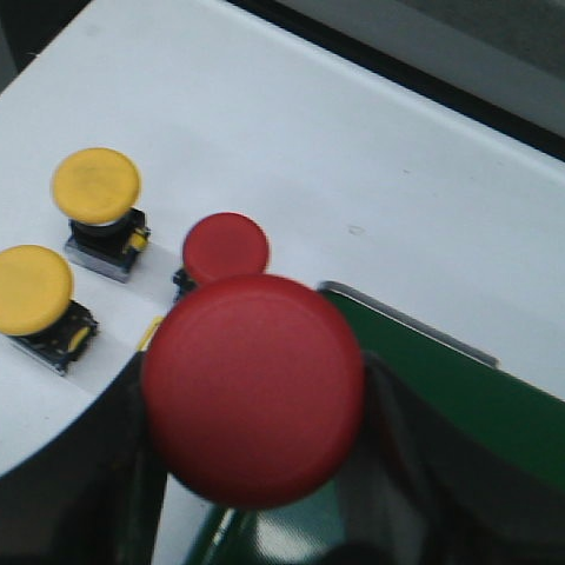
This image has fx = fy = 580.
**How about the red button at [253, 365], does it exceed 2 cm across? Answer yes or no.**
yes

